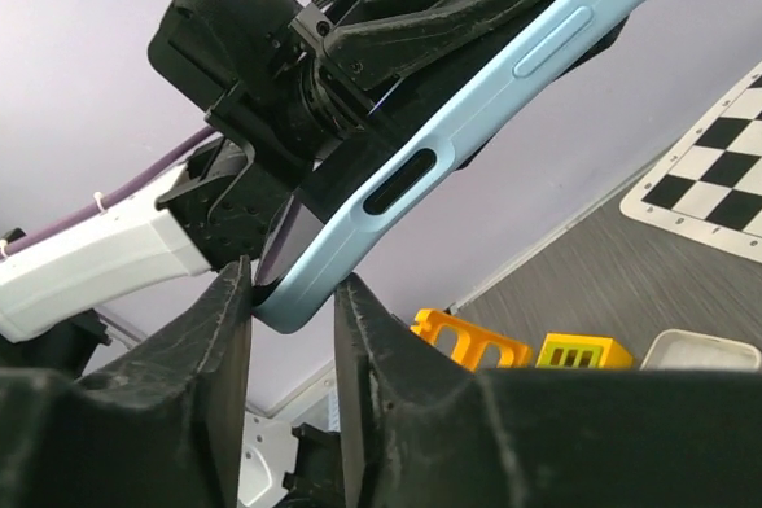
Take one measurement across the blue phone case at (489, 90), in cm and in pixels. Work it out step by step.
Actual size ≈ 1.1 cm
Edges: (476, 75), (513, 115)
Size in pixels = √((513 − 476)² + (115 − 75)²) = 54 px
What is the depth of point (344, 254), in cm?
12.8
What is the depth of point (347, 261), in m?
0.129
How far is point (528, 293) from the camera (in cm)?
61.4
